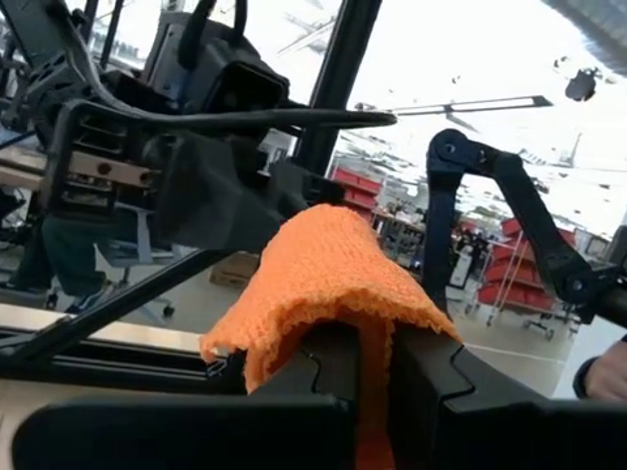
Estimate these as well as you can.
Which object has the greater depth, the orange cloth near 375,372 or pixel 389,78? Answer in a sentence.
Between pixel 389,78 and the orange cloth near 375,372, the one that lies farther from the camera is pixel 389,78.
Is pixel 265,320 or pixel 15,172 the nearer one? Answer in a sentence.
Between pixel 265,320 and pixel 15,172, the one more in the foreground is pixel 265,320.
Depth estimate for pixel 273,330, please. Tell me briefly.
The distance between the lens and pixel 273,330 is 0.082 m.
